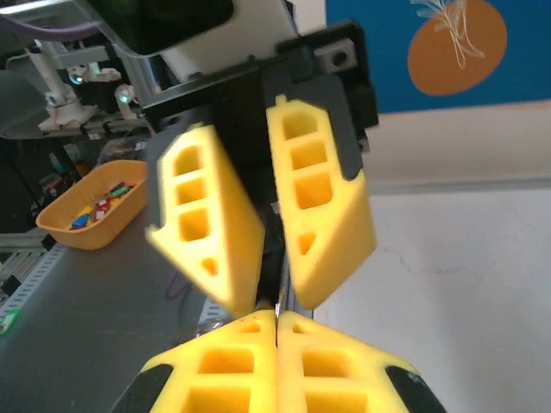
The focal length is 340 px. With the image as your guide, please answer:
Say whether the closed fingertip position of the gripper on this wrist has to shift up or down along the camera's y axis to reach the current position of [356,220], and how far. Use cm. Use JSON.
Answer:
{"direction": "up", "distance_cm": 3.0}

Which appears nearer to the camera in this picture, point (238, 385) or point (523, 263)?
point (238, 385)

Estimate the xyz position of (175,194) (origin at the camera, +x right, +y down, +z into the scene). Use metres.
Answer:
(-0.032, -0.004, 0.110)

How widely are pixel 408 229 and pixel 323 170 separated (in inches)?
21.89

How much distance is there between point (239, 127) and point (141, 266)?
0.550 m

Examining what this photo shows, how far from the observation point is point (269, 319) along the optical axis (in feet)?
0.275

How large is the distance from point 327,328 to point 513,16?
27.44 inches

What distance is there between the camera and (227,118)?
0.137 metres

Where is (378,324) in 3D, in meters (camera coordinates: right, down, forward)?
(0.145, 0.164, 0.467)

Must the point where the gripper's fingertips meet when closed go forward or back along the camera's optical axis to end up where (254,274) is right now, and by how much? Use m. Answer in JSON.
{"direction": "forward", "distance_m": 0.026}

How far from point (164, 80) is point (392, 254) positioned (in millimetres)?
442

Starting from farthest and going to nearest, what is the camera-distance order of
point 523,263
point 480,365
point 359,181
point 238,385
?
point 523,263 → point 480,365 → point 359,181 → point 238,385

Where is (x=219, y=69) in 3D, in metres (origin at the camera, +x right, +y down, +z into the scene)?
(-0.023, -0.058, 0.142)

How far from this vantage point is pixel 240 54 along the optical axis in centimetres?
13.8

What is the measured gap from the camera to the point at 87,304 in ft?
1.866

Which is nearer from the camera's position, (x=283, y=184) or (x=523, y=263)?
(x=283, y=184)

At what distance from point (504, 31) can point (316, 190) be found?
2.187 ft

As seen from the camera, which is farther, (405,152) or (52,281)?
(405,152)

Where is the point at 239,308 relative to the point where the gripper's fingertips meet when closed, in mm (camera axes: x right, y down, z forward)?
(-11, -5, 1)

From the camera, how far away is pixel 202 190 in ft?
0.368

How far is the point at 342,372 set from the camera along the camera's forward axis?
7.1 cm

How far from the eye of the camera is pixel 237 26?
12.6 cm

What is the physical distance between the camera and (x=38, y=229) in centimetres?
74.0

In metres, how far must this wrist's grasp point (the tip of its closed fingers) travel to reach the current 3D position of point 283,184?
0.040

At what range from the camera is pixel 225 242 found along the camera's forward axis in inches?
3.89

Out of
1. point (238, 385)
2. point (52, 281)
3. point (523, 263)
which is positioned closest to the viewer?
point (238, 385)

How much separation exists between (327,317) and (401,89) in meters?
0.449
